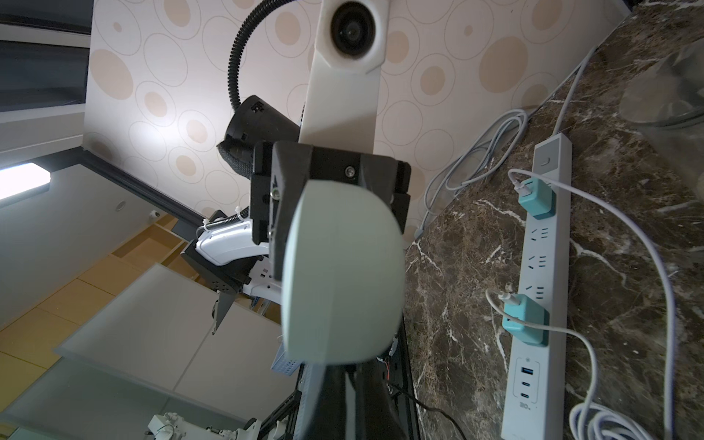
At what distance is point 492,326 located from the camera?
0.377m

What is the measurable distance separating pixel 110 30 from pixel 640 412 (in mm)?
1056

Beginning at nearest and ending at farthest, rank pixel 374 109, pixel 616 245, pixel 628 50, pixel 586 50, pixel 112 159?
pixel 374 109 < pixel 616 245 < pixel 628 50 < pixel 586 50 < pixel 112 159

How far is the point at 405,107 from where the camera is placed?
620mm

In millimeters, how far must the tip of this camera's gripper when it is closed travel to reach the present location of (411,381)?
448

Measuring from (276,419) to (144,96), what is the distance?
1.023 m

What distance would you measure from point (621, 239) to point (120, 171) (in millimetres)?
1119

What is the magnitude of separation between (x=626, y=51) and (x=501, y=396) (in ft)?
1.839

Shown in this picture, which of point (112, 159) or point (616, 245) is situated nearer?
point (616, 245)

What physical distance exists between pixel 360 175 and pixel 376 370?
0.097 meters

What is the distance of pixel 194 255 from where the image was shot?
1.272 feet

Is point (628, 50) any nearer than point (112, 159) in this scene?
Yes

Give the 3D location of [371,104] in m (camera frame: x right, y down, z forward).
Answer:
(0.012, -0.063, 0.146)

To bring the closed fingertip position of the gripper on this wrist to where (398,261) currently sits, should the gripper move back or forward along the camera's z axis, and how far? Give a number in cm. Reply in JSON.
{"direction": "back", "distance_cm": 3.4}

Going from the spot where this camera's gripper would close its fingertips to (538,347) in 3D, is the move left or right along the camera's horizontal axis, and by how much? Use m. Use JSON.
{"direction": "right", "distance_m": 0.215}

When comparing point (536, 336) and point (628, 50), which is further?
point (628, 50)

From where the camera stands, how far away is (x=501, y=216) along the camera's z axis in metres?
0.473

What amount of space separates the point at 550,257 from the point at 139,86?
93.0 cm

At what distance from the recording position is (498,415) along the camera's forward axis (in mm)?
311

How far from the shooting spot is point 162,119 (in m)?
0.663

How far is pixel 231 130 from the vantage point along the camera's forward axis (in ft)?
0.687

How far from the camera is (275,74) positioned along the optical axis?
60.0 centimetres

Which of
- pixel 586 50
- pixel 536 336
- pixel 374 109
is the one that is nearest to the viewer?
pixel 374 109

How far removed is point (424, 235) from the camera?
676 millimetres

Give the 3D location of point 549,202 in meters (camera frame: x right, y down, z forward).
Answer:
(0.279, -0.020, 0.344)

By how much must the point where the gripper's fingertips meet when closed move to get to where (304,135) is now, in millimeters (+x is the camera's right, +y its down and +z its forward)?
(-29, -99, 58)

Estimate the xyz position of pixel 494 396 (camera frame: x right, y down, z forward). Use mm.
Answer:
(191, 220, 325)
